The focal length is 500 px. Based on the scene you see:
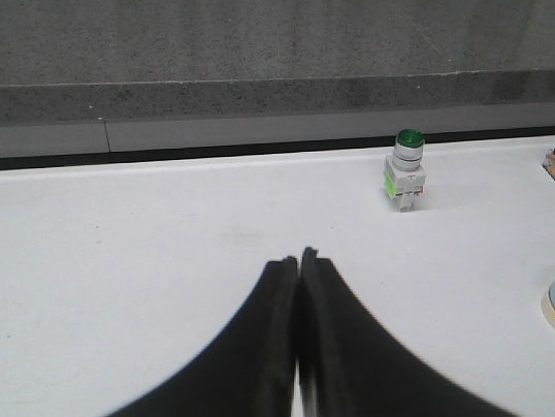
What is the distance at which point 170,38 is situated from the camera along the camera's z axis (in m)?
0.572

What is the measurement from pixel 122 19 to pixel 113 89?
16.9cm

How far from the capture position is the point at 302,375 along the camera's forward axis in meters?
0.108

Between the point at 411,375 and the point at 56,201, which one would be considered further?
the point at 56,201

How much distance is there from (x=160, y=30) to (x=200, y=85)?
140mm

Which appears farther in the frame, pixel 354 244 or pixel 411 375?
pixel 354 244

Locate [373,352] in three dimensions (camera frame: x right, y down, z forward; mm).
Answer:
(15, 22, 78)

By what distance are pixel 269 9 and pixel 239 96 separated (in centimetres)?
20.9

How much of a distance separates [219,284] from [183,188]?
133 millimetres

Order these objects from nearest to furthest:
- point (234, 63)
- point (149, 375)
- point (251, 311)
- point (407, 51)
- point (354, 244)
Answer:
point (251, 311) → point (149, 375) → point (354, 244) → point (234, 63) → point (407, 51)

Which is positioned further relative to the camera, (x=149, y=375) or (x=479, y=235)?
(x=479, y=235)

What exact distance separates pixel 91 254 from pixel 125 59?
0.208 meters

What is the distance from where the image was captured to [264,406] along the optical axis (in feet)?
0.215

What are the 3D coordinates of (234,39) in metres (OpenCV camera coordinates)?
(-0.050, -0.195, 0.577)

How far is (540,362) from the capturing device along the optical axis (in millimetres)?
384

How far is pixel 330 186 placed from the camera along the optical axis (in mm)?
536

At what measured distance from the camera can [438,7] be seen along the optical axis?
690 mm

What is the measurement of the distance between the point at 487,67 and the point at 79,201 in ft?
1.476

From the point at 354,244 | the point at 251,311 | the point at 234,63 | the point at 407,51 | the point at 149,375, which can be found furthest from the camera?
the point at 407,51

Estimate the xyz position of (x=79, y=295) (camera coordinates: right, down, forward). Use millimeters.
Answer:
(-157, 69, 419)

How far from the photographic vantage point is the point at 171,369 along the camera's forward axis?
37.5 cm

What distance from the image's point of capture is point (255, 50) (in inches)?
21.93

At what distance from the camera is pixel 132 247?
18.12 inches
